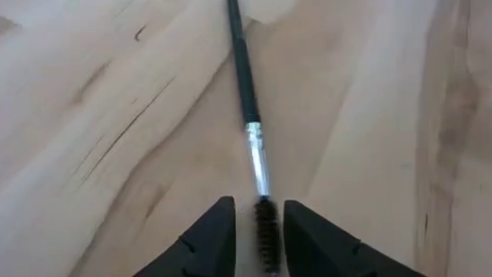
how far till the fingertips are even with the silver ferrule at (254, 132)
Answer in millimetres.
24 mm.
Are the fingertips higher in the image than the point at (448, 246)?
Yes.
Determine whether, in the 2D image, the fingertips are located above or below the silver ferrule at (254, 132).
Below.
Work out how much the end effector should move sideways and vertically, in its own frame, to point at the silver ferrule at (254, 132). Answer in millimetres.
Left 1 mm and up 20 mm.
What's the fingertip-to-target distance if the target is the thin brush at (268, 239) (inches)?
0.3 in.
